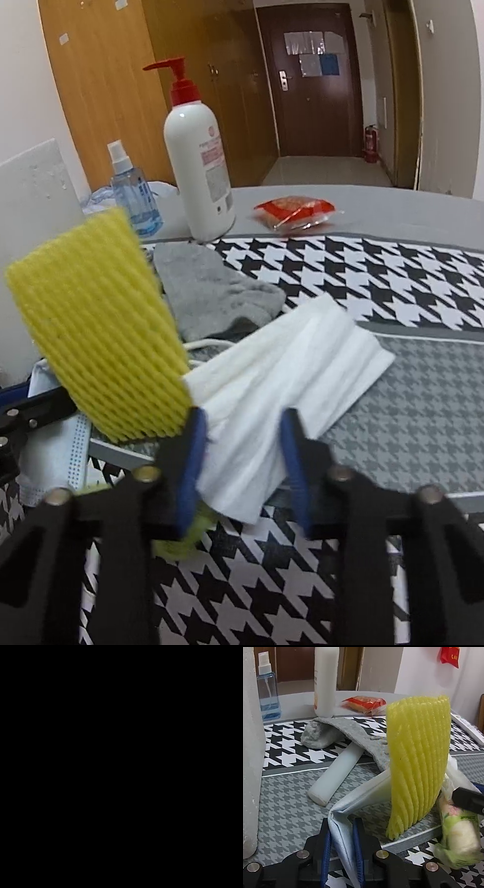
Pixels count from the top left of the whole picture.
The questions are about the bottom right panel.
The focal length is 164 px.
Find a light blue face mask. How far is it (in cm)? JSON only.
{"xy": [343, 835], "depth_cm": 9.9}
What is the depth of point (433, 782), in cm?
10.5
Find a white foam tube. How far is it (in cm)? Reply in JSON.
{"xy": [338, 774], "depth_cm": 17.4}
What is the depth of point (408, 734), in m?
0.07
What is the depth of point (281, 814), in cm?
14.6
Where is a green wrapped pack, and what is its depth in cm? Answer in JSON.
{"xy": [460, 835], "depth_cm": 10.6}
